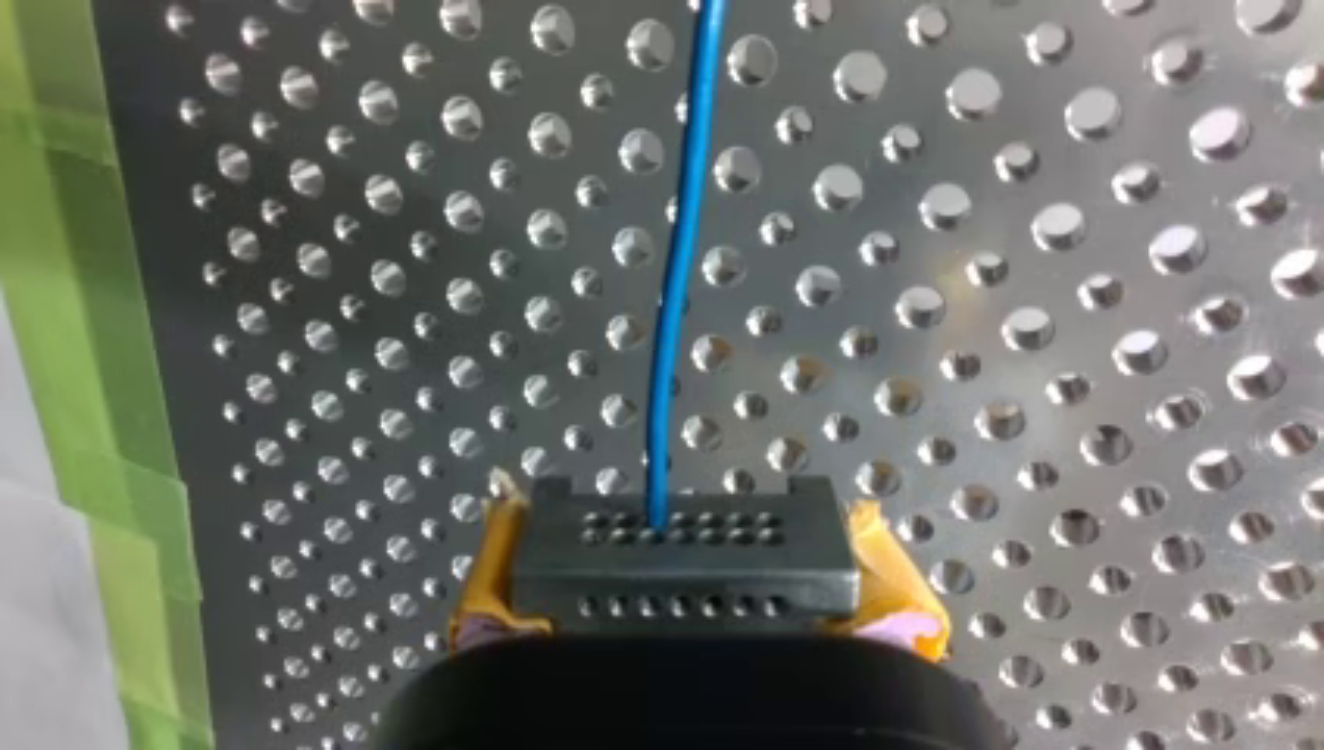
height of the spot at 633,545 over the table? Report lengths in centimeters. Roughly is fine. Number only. 9
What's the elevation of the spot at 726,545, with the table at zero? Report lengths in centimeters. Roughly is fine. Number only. 9
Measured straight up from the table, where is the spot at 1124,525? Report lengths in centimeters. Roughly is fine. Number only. 0
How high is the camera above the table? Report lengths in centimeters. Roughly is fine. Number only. 18
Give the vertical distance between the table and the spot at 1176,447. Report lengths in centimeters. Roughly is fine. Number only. 0
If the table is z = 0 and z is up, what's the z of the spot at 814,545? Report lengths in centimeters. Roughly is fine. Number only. 9
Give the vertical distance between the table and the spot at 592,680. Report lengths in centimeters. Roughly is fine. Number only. 13
